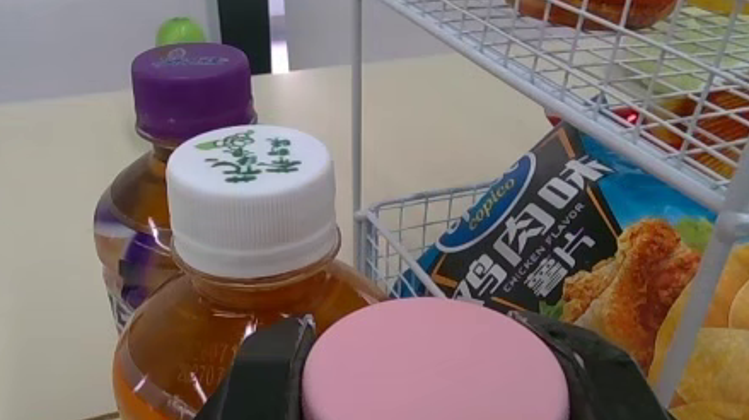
Query: Looking at the picture, what's the actual width of the white cap, in centimeters?
Result: 2.7 cm or so.
Query: The purple-capped bottle @ x=191, y=89 — depth, in centimeters?
Result: I'd estimate 15.7 cm.
